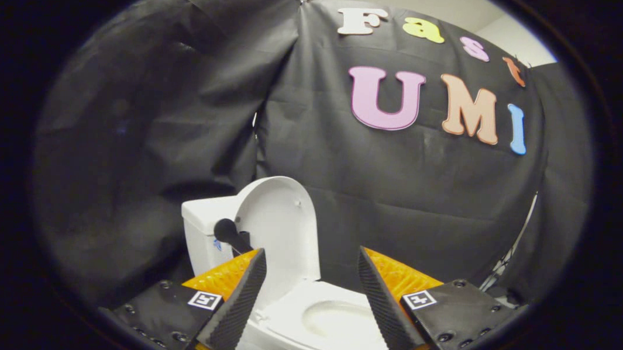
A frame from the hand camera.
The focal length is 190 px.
How far back from the lens is the black flush handle near (x=228, y=232)? (Unit: millimetres) Just the number.

267

Let me know the depth of the open bowl near (x=336, y=316). (Unit: millimetres) Just the number.

396

Please tell me the depth of the tank near (x=205, y=235) as seen from the camera. (Unit: millimetres) Just the number.

298

Is the gap between the camera and the spot at pixel (x=316, y=180) smaller than 400 mm?

Nope

